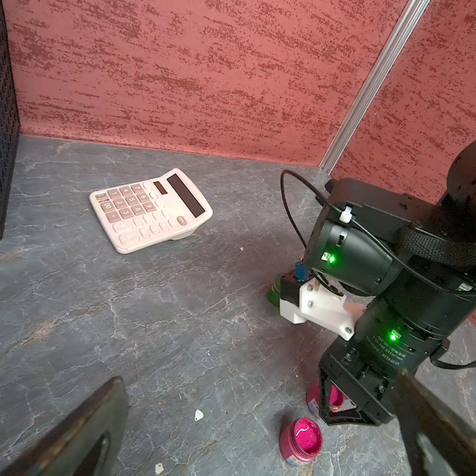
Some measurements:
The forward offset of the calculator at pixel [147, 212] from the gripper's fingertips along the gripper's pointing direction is 304 mm.
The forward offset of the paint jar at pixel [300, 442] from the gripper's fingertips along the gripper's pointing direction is 84 mm.
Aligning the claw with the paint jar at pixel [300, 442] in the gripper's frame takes 40 mm right and 195 mm down.
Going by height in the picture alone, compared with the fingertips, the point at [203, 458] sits lower.
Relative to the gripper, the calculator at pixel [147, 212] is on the left.
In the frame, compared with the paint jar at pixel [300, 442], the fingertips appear higher.
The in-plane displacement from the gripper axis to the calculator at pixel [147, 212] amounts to 165 mm left and 61 mm down.
